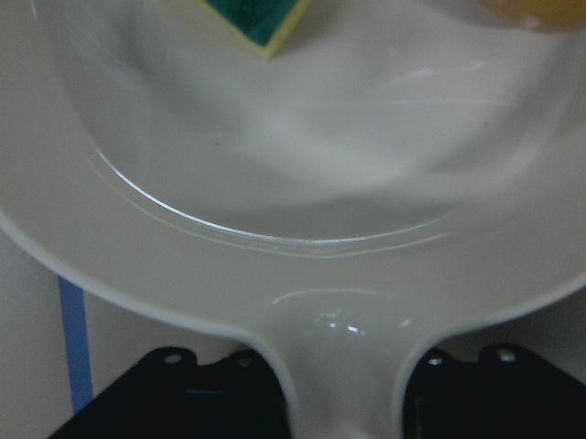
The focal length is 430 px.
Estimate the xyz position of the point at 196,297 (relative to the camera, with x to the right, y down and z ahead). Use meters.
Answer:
(-0.034, 0.026, 0.141)

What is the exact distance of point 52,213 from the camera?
145mm

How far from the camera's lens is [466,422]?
88 mm

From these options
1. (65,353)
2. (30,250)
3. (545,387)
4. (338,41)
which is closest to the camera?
(545,387)

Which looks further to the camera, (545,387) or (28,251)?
(28,251)

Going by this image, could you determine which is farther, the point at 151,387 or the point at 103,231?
the point at 103,231

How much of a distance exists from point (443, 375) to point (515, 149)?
105 millimetres

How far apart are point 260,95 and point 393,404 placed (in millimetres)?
114

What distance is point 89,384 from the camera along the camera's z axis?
0.616ft

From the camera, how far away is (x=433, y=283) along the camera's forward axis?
5.86 inches

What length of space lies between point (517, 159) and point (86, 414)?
0.165 meters

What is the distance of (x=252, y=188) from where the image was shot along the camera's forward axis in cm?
16.6

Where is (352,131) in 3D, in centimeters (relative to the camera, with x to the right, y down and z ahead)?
(2.0, -3.3, 16.4)

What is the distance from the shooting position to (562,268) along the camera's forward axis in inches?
5.79

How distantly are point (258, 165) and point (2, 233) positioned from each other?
0.354ft

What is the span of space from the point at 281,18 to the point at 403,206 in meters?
0.082

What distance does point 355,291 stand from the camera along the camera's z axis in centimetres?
14.3

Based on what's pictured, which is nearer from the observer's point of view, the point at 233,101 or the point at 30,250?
the point at 30,250

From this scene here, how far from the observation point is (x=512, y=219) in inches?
6.42

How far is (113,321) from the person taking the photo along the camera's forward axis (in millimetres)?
182

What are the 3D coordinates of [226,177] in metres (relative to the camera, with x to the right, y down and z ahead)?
(-0.029, -0.016, 0.166)

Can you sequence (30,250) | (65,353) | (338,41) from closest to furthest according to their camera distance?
1. (30,250)
2. (338,41)
3. (65,353)

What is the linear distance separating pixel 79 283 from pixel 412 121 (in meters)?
0.131
